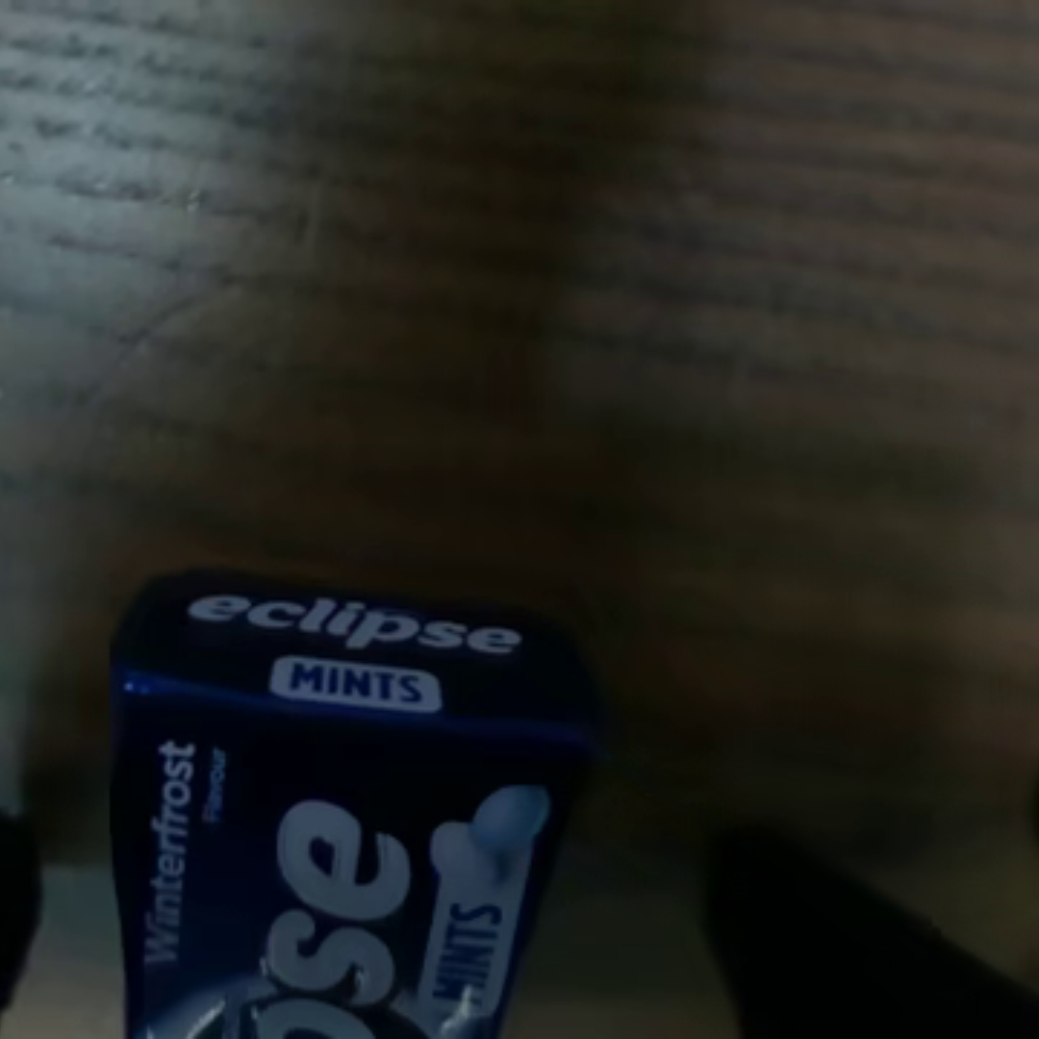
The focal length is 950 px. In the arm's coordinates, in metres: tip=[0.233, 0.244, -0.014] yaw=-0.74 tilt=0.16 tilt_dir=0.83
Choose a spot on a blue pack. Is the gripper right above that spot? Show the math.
Blue pack: at (350, 731)
Going straight down, the gripper lands at: (384, 818)
Gap right in the picture ≈ -0.002 m
Gap up in the picture ≈ 0.023 m
Picture right, in the arm's axes = (cos(yaw), sin(yaw)) = (cos(-0.74), sin(-0.74)) = (0.738, -0.674)
Picture up, in the arm's axes = (-sin(yaw), cos(yaw)) = (0.674, 0.738)
Move = gap right × picture right + gap up × picture up = -0.002 × (0.738, -0.674) + 0.023 × (0.674, 0.738) = (0.014, 0.018) m
Goal = tip + move = (0.233, 0.244) + (0.014, 0.018) = (0.247, 0.262) m
Length of the move = √(0.014² + 0.018²) = 0.023 m
Lined up (within 0.02 m)? 0.023 ≥ 0.02, so no
